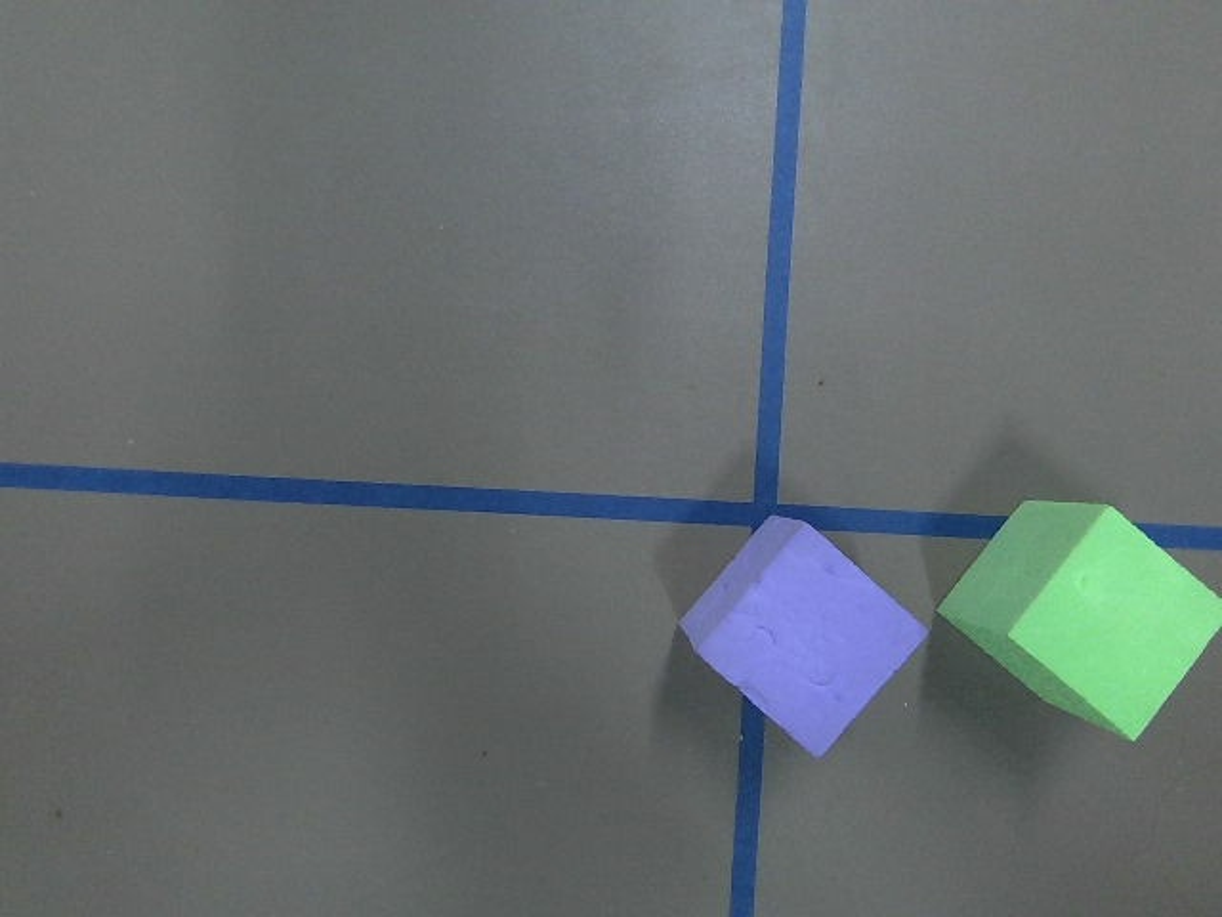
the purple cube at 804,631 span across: 73 mm
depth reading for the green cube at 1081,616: 311 mm
